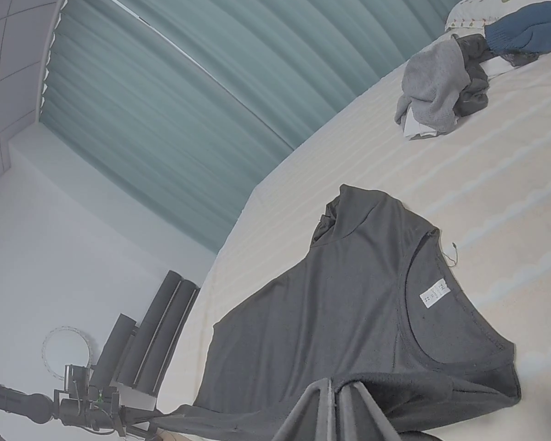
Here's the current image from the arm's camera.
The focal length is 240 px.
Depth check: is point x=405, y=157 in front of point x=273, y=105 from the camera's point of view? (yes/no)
Yes

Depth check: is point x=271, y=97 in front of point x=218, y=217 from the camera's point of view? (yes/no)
Yes

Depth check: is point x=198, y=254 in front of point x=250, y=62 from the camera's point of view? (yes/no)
No

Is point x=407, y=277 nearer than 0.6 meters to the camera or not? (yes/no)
Yes

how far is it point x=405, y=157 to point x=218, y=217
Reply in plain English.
roughly 2.30 meters

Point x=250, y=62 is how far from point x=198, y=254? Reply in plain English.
Somewhere around 2.14 meters.

